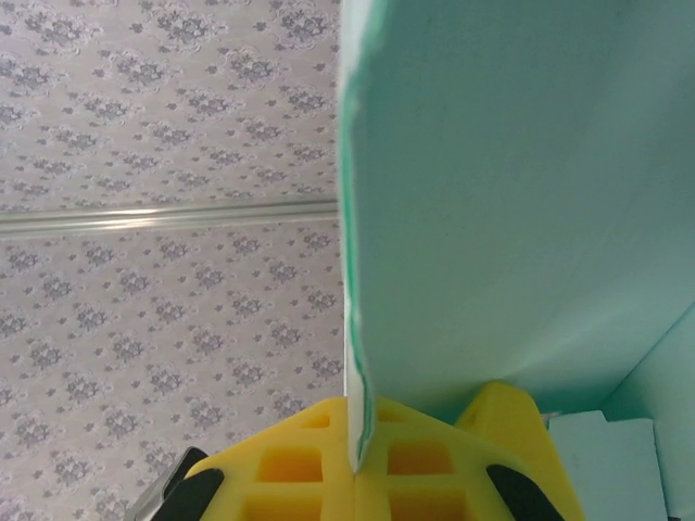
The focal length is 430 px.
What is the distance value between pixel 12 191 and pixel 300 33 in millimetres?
560

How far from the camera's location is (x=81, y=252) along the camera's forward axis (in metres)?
0.755

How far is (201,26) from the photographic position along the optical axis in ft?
1.483

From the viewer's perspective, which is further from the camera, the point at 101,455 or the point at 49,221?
the point at 49,221

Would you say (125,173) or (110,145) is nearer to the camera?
(110,145)

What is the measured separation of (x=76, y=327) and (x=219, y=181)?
34.2 centimetres

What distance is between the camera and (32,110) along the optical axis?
53.4cm

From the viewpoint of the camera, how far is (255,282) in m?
0.749

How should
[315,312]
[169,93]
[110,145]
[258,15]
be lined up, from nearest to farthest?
[258,15], [169,93], [110,145], [315,312]

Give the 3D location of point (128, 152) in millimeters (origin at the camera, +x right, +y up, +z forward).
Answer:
(-330, 163, 630)

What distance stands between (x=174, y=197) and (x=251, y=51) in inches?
13.90

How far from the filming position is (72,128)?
0.571 metres

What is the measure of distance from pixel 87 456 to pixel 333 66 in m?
0.659

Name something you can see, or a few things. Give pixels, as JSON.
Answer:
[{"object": "upright panel", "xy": [509, 185]}]

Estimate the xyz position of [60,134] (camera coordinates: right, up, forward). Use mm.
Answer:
(-397, 175, 578)

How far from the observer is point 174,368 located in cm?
68.5

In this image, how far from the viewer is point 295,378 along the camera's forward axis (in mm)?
688

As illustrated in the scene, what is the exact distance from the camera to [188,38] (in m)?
0.464
